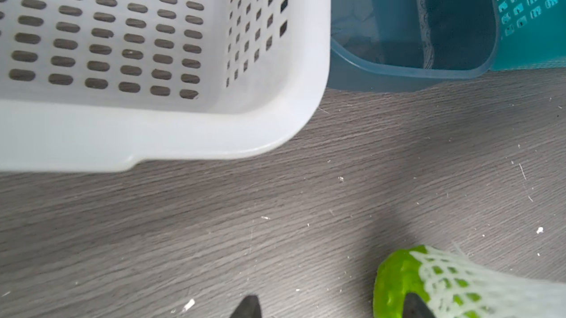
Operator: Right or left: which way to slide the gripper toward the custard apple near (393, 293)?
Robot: Right
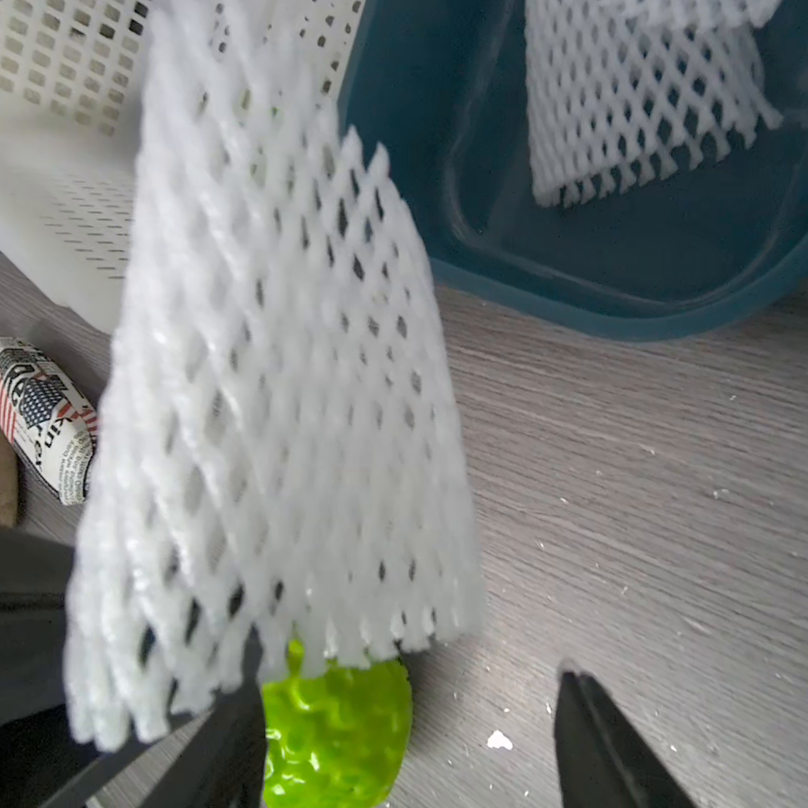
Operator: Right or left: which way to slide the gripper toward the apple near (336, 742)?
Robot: Left
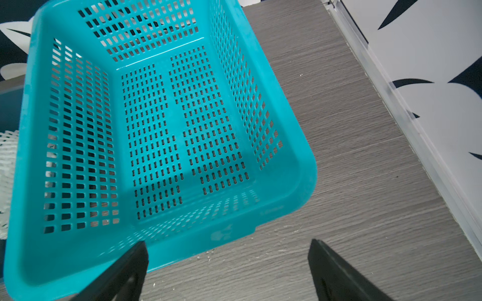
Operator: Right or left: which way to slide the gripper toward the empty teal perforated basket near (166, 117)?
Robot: Left
